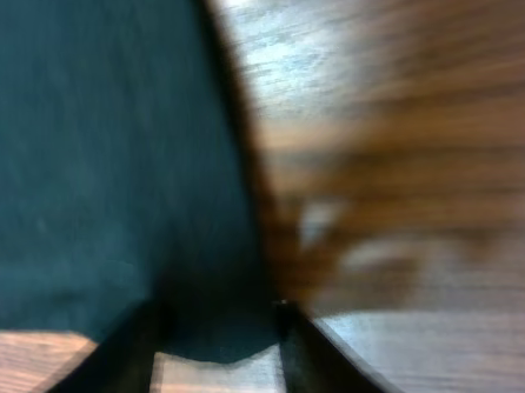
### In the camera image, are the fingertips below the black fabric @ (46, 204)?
Yes

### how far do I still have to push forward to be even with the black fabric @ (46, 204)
20 mm

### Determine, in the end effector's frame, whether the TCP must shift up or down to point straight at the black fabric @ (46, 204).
Up

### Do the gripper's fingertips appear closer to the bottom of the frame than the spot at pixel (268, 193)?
Yes

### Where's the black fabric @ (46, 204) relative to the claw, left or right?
Left

